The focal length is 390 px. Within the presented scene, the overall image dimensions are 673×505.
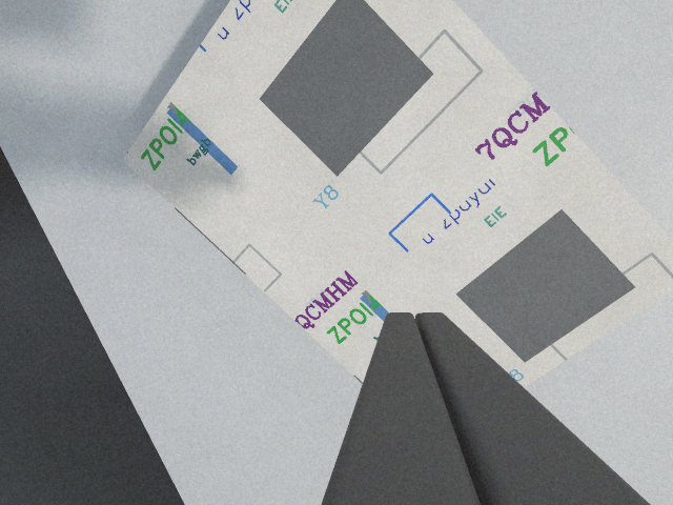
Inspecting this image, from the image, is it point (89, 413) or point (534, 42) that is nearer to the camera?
point (534, 42)

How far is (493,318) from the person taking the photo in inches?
7.23

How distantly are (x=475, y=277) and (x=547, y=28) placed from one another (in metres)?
0.11

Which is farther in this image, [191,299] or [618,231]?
[191,299]

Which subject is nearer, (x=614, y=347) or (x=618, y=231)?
(x=618, y=231)

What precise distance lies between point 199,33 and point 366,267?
0.459 ft

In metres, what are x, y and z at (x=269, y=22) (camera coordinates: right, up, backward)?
(-0.027, 0.095, -0.162)

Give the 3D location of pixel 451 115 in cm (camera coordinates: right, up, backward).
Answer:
(4.7, 5.6, -16.1)

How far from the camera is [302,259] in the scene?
0.19 meters

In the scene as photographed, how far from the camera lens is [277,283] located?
0.20 meters

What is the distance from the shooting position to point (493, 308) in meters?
0.18

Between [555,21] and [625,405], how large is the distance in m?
0.20

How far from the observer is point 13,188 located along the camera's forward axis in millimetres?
1021

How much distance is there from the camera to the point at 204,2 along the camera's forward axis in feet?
0.61

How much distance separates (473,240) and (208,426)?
212 mm

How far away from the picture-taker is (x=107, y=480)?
1.29 metres

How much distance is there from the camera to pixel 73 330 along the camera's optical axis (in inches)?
44.41
